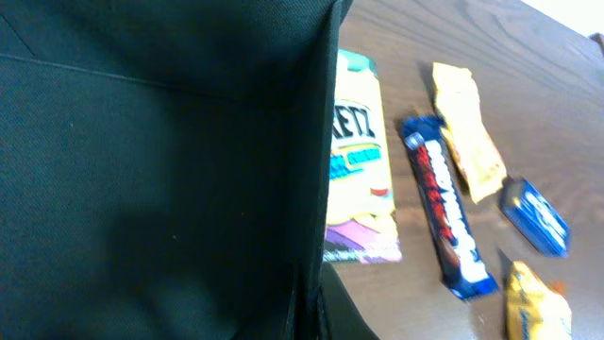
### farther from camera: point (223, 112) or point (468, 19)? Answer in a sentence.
Ranking point (223, 112) and point (468, 19) by depth, the farther comes out as point (468, 19).

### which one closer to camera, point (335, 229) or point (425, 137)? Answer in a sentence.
Comparing how far point (335, 229) and point (425, 137) are from the camera, the nearer is point (335, 229).

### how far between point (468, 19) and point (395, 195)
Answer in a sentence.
The 3D distance between point (468, 19) and point (395, 195) comes to 0.287 m.

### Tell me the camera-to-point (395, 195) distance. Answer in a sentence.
The z-distance from the camera to point (395, 195) is 0.246 m.

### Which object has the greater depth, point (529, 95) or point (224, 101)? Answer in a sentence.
In this photo, of point (529, 95) and point (224, 101), the more distant one is point (529, 95).

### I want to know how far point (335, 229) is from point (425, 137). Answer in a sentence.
A straight line from point (335, 229) to point (425, 137) would be 0.124 m long.

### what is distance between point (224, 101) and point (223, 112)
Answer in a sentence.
From point (224, 101) to point (223, 112) it is 0.006 m.

